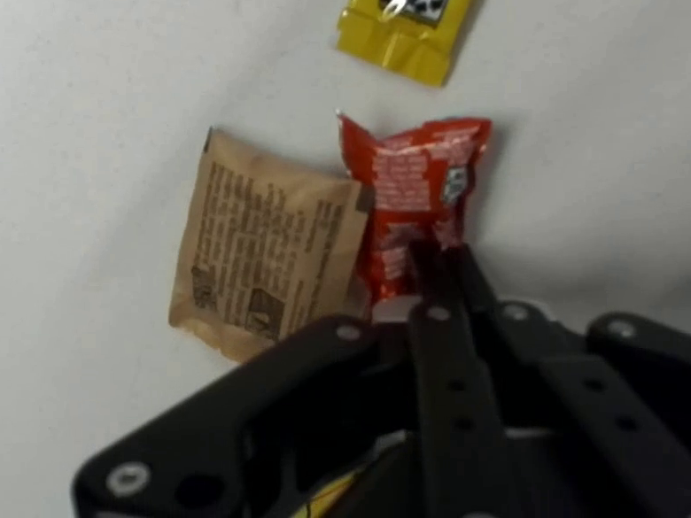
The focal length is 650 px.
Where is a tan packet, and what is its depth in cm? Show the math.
Pixel: (276, 213)
Edges: (183, 235), (351, 273)
Size in the image = sqrt((351 - 183)**2 + (273 - 235)**2) = 172 px
Actual size ~ 4.7 cm
Distance from the camera = focal length * actual size / size in the image = 650 * 4.7 / 172 = 17.8 cm
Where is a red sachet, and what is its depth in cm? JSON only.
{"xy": [415, 165], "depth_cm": 15.3}
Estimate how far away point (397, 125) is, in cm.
16.7
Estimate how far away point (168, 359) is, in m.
0.197
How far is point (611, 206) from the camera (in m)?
0.166
